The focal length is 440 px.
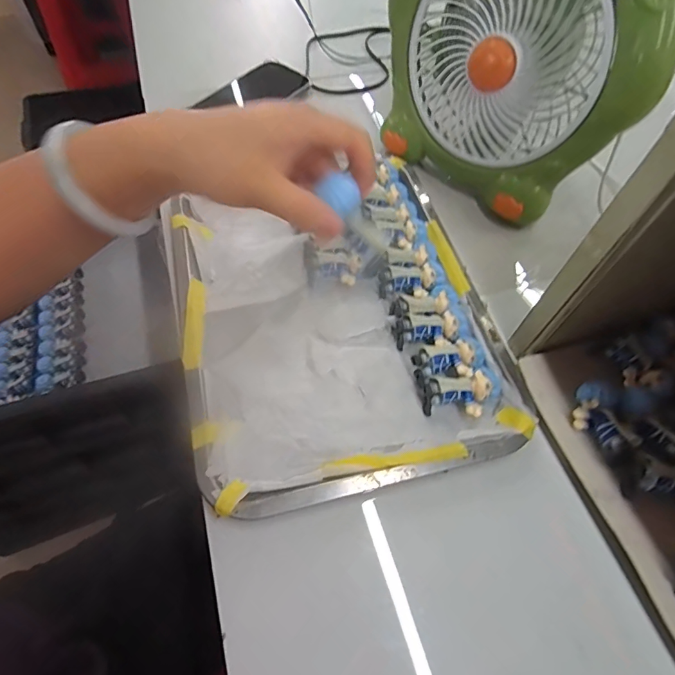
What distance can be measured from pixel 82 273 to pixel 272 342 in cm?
56.0

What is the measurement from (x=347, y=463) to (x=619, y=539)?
195mm

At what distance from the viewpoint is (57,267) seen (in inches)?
10.89

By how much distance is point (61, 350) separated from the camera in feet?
2.201

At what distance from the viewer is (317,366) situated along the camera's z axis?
363 mm

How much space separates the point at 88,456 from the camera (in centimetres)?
66.8

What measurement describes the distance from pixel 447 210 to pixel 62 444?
0.608 m

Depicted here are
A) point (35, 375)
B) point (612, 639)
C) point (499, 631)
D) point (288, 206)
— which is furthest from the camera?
point (35, 375)

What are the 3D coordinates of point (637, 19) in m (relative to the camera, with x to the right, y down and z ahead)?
(0.219, -0.232, 0.318)

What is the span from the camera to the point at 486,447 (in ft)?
1.072

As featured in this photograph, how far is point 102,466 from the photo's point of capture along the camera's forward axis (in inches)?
28.13

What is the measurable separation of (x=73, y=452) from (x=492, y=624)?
597 mm

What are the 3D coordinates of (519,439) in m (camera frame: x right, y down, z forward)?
(0.138, 0.077, 0.331)

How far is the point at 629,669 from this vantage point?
0.345 meters

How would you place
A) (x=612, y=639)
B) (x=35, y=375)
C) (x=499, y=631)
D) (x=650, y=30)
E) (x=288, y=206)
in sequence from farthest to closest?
1. (x=35, y=375)
2. (x=499, y=631)
3. (x=612, y=639)
4. (x=650, y=30)
5. (x=288, y=206)

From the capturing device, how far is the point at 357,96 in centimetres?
58.8

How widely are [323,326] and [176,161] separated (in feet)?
0.643

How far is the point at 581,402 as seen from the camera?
0.347 metres

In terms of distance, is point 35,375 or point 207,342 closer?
point 207,342

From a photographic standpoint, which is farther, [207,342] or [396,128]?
[396,128]

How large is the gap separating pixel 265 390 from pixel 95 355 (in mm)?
471

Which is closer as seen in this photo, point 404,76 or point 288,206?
point 288,206

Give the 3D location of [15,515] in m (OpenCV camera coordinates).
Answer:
(-0.557, 0.308, 0.755)
